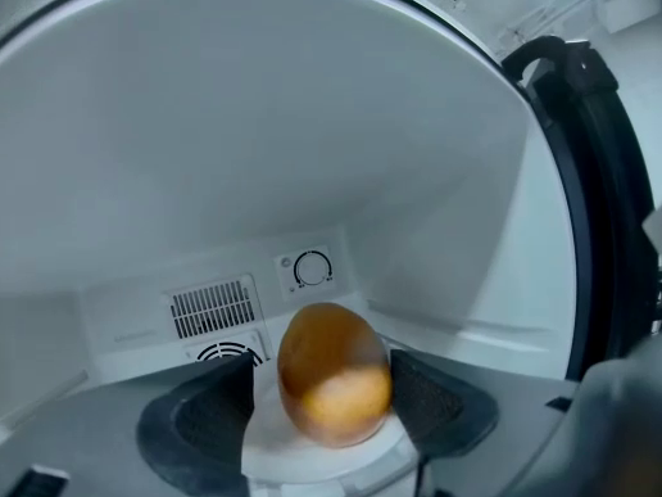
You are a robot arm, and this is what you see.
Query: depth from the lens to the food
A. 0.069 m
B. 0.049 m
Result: A. 0.069 m
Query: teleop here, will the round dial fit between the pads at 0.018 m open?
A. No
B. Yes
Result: A. No
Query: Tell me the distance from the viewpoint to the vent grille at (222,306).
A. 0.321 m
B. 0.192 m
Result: B. 0.192 m
